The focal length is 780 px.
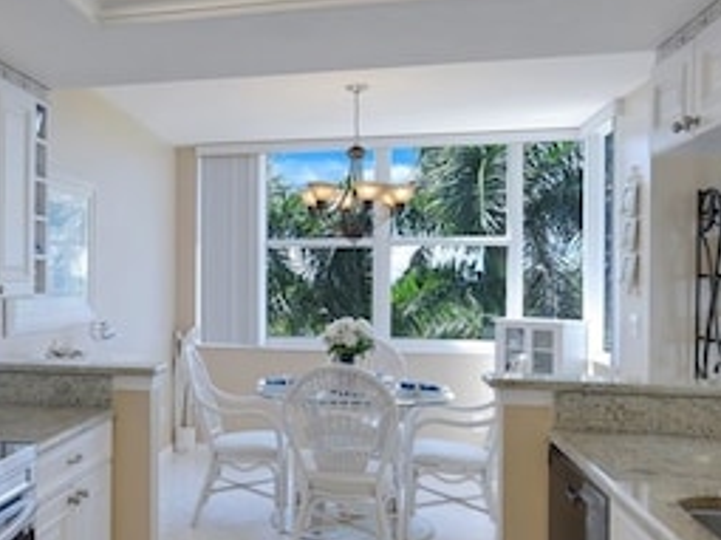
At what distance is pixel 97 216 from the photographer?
14.7 ft

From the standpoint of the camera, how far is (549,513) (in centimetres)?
266

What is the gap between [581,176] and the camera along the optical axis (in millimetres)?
6358

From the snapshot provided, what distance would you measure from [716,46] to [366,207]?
295 centimetres

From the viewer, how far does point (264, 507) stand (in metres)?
4.75

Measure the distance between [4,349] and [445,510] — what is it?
2946 millimetres

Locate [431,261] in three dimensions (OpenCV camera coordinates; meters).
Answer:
(0.49, -0.06, 6.61)

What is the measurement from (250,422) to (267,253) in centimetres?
142

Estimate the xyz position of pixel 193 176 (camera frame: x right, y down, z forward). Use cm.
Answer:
(-142, -79, 647)

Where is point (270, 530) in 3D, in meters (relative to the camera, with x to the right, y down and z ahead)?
(-0.52, 1.44, 4.32)

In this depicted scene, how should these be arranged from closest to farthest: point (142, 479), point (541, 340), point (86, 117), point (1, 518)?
point (1, 518), point (142, 479), point (86, 117), point (541, 340)

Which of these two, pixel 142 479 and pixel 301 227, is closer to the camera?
pixel 142 479

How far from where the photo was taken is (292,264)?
6.65 metres

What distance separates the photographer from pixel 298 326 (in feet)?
21.7

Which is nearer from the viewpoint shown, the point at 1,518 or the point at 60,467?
the point at 1,518

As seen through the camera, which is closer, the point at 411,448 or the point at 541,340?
the point at 411,448

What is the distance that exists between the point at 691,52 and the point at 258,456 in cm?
275

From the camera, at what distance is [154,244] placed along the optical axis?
583cm

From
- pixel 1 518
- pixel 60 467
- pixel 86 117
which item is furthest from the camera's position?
pixel 86 117

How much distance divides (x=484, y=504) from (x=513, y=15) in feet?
9.69

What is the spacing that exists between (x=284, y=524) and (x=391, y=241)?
2831 millimetres

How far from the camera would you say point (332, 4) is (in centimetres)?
248

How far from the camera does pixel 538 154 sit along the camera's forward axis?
6583 millimetres
